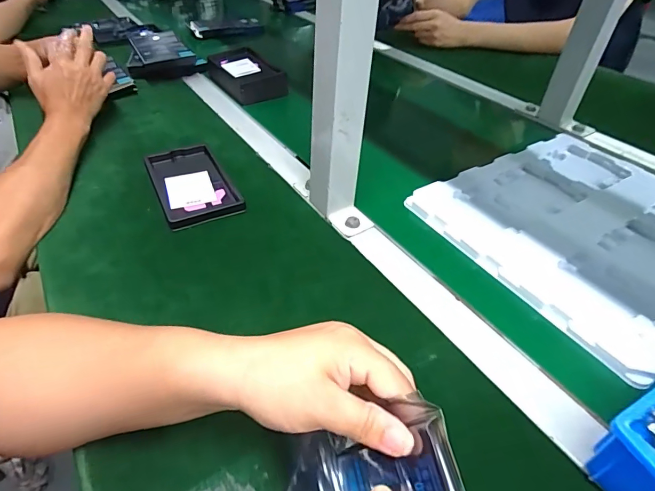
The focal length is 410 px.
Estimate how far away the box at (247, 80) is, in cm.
78.0
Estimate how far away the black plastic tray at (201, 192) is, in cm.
52.9
